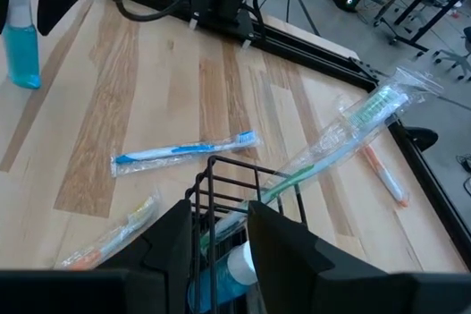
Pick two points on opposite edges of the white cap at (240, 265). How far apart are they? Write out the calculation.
True size ≈ 2.2 cm
Opposite edges: (236, 247), (245, 285)
Size in the image = √((245 - 236)² + (285 - 247)²) = 39 px
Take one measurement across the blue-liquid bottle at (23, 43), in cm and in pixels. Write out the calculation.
True size ≈ 3.1 cm
Opposite edges: (5, 45), (37, 43)
Size in the image = √((37 - 5)² + (45 - 43)²) = 32 px
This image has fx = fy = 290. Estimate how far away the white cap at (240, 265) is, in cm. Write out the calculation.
Depth = focal length · true size / size in the image = 290 · 2.2 / 39 = 16.4 cm
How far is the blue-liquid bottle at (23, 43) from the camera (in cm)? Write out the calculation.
Depth = focal length · true size / size in the image = 290 · 3.1 / 32 = 28.1 cm
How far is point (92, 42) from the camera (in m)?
0.390
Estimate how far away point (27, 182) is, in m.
0.247
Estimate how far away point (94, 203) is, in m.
0.259
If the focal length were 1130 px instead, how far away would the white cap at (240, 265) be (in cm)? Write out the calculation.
Depth = focal length · true size / size in the image = 1130 · 2.2 / 39 = 63.7 cm
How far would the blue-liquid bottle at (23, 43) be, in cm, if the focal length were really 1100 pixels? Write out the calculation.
Depth = focal length · true size / size in the image = 1100 · 3.1 / 32 = 106.6 cm
